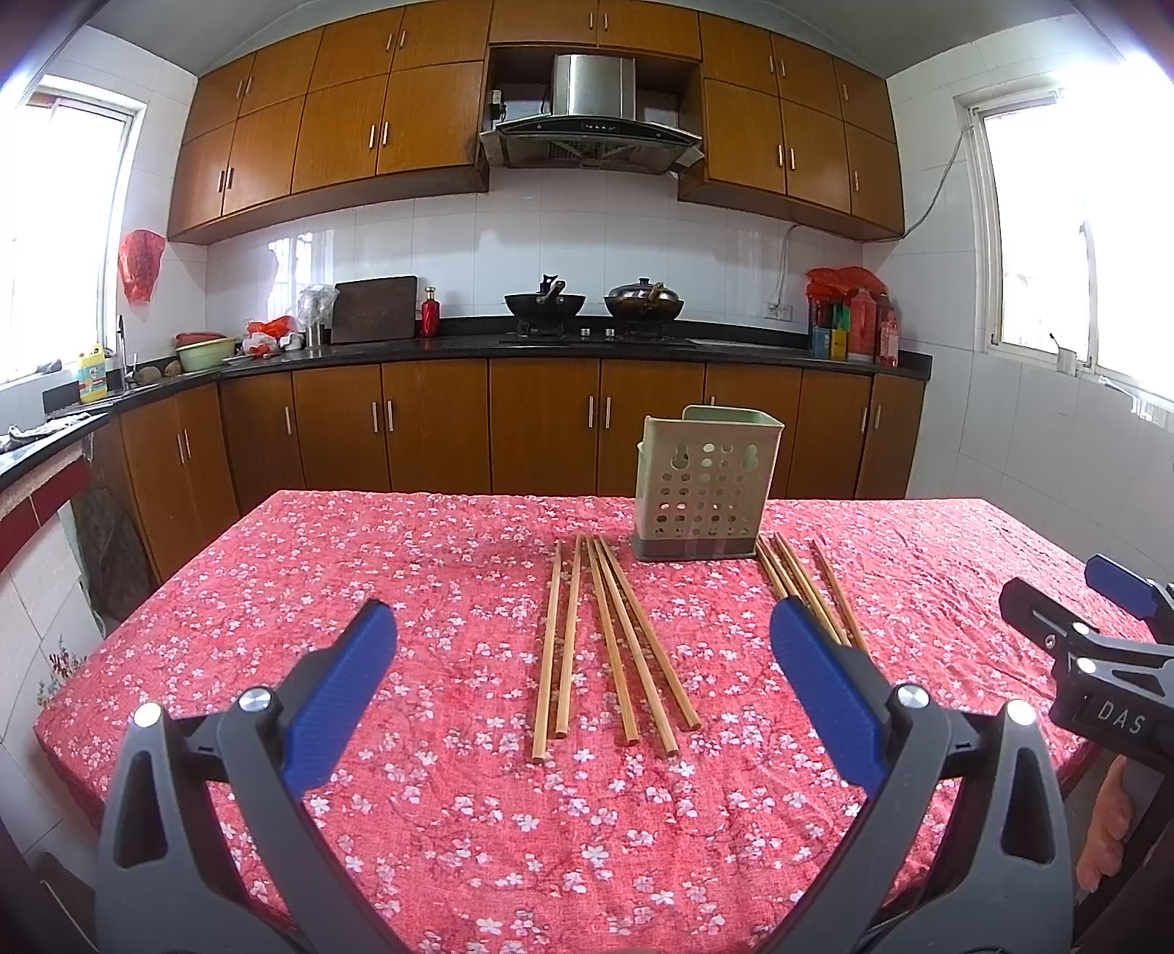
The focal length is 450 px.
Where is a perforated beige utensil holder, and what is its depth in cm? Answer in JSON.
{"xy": [706, 465], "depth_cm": 40.2}
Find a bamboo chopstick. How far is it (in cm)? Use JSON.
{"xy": [596, 577], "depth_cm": 39.5}
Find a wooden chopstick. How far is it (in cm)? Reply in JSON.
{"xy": [642, 617], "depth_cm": 34.1}
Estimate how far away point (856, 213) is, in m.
1.533
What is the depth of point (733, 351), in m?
1.570
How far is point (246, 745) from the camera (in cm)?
5.0
